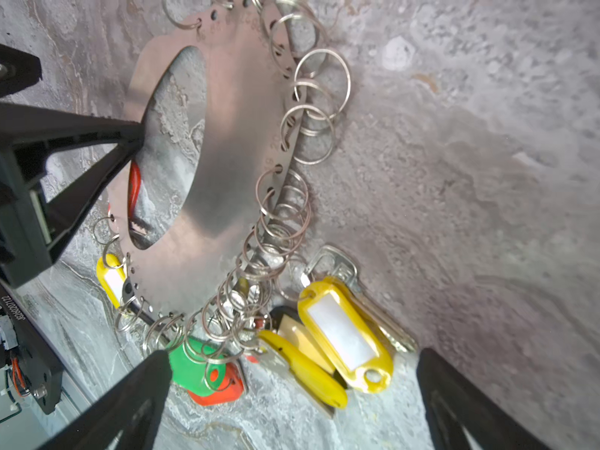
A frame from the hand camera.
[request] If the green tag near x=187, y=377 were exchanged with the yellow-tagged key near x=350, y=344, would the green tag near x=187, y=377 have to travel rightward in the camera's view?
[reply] yes
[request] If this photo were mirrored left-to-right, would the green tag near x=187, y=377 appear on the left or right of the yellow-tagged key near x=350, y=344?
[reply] right
